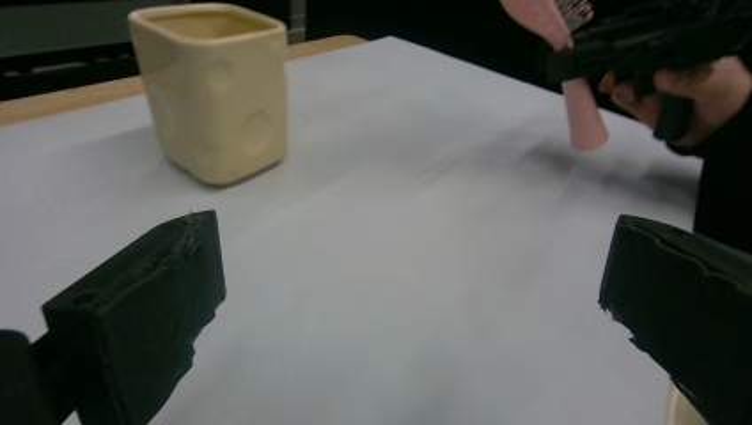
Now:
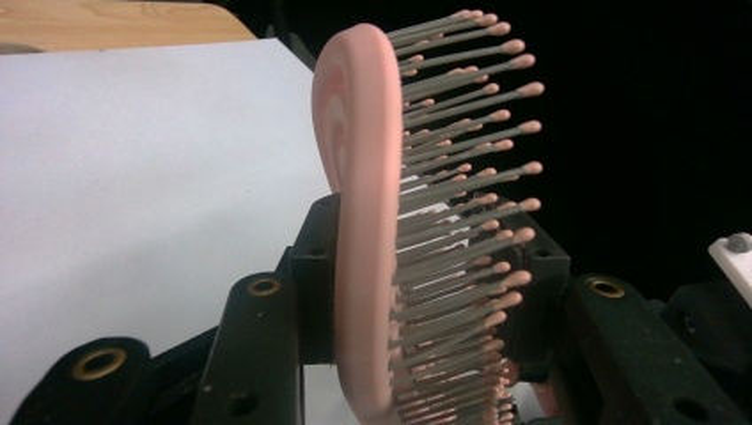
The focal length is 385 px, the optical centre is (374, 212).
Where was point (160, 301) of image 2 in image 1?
[394, 131]
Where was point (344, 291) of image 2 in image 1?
out of view
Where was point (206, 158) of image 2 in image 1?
[384, 85]
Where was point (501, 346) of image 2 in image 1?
out of view
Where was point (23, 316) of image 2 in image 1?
[341, 134]
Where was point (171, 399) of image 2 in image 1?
on the gripper
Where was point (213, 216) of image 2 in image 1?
[401, 104]
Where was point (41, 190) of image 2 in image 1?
[320, 101]
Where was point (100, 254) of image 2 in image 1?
[357, 117]
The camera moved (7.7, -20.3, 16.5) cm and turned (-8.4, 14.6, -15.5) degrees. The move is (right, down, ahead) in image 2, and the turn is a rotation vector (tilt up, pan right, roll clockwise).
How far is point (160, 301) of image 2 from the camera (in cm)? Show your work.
Match in image 1: (394, 131)
Lens distortion: small
Without the rotation = (394, 131) rotated by (8.4, -14.6, 15.5) degrees = (325, 64)
Parallax in y = 64 - 301 = -237 px
Pixels from centre = 64 - 212 = -148 px
Depth = (focal length × move down - pixels from centre × move ahead) / parallax = (385 × (-20.3) - (-148) × 16.5) / (-237) = (-7815.5 - (-2442)) / (-237) = -5373.5 / (-237) = 22.7 cm
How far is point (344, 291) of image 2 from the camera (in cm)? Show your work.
Match in image 1: out of view, so can't triangulate
Estimated depth ≈ 6.3 cm
